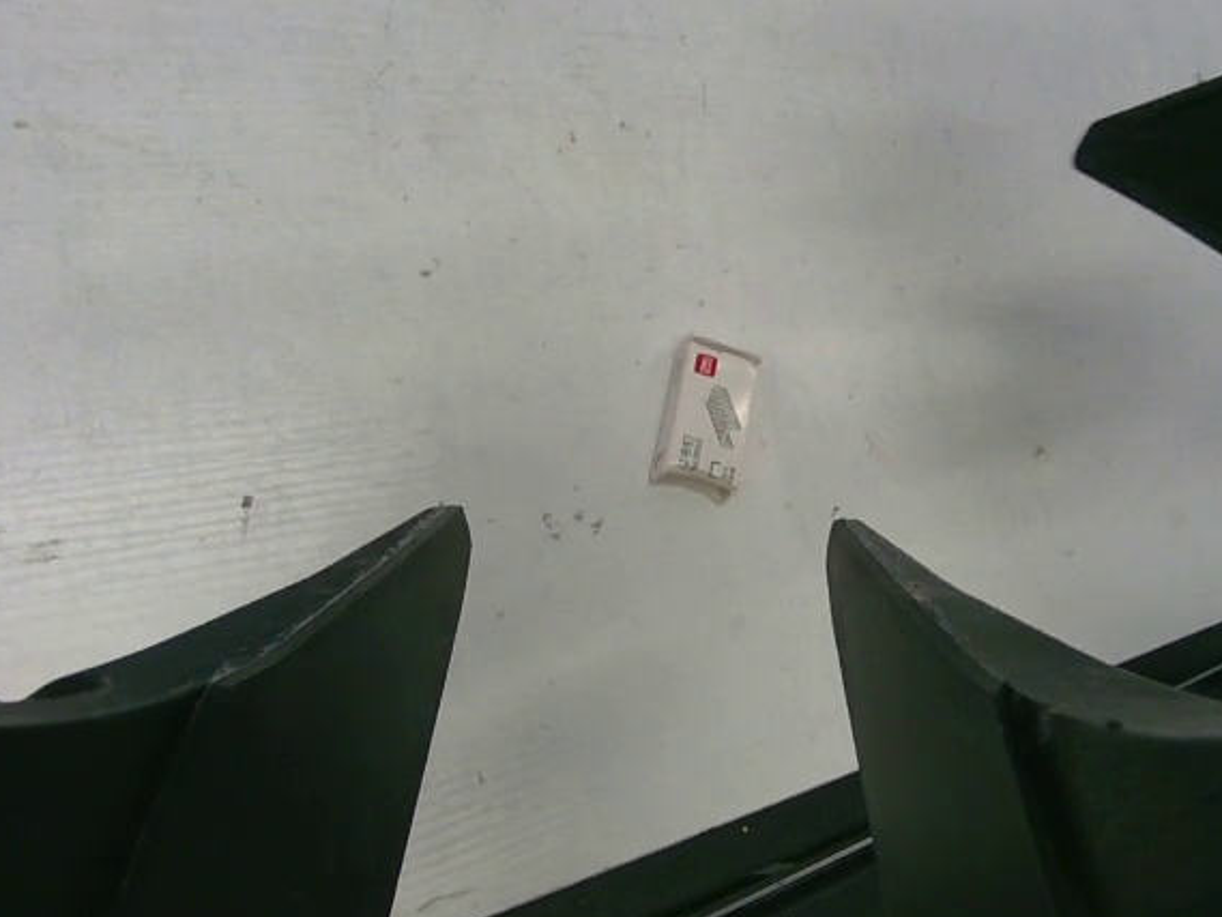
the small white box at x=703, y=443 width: 0.032 m.
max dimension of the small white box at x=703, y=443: 0.055 m.
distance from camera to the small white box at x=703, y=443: 0.313 m.
